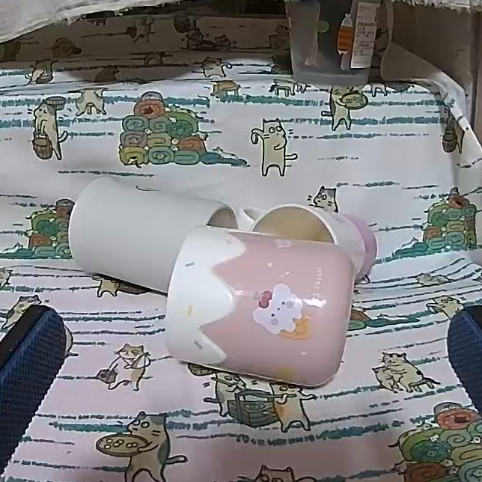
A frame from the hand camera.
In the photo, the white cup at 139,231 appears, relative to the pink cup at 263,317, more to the left.
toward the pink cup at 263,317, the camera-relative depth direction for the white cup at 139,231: closer
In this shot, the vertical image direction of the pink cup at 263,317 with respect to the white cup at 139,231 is down.
